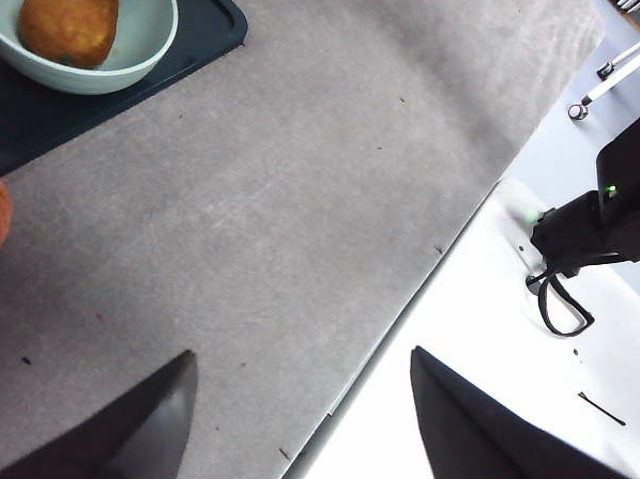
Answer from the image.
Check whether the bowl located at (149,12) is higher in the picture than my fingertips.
Yes.
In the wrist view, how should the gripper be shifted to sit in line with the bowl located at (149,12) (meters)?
About 0.111 meters to the left and 0.105 meters up.
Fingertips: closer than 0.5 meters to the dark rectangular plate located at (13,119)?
Yes
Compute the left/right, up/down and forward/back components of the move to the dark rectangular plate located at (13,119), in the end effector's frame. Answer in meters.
Measured from the fingertips in the gripper frame, the dark rectangular plate located at (13,119) lies 0.186 meters to the left, 0.038 meters up and 0.213 meters forward.
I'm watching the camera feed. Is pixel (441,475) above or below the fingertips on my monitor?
In the frame, pixel (441,475) is below the fingertips.
